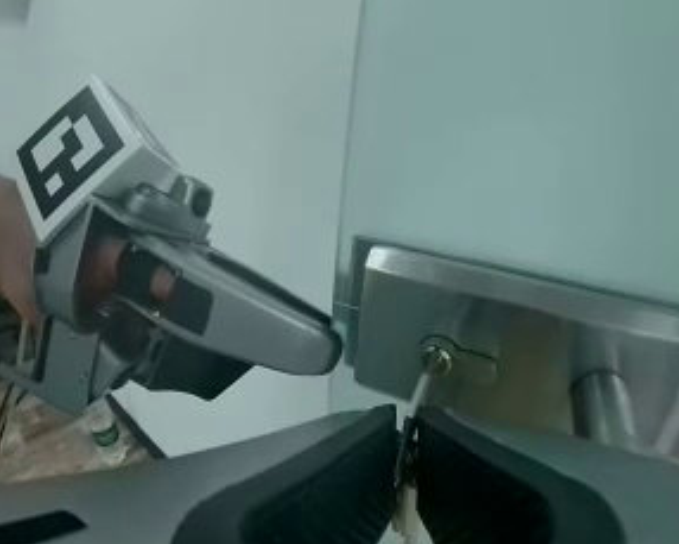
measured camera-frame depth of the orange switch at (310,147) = not in the image
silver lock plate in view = yes
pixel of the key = (409,492)
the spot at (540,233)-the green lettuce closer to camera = green lettuce not visible
